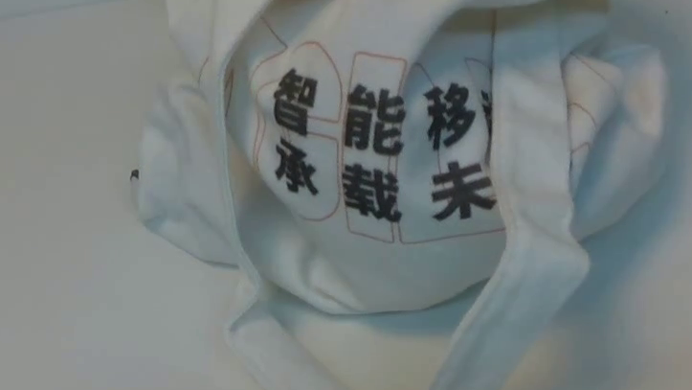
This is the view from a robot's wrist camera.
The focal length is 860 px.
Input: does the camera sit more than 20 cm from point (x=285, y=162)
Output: yes
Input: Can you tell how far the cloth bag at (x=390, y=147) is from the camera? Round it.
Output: 25 cm
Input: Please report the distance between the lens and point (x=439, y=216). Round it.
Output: 26 cm
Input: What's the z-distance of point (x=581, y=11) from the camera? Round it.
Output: 30 cm
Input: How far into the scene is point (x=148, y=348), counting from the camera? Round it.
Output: 32 cm
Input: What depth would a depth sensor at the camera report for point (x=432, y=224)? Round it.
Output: 27 cm
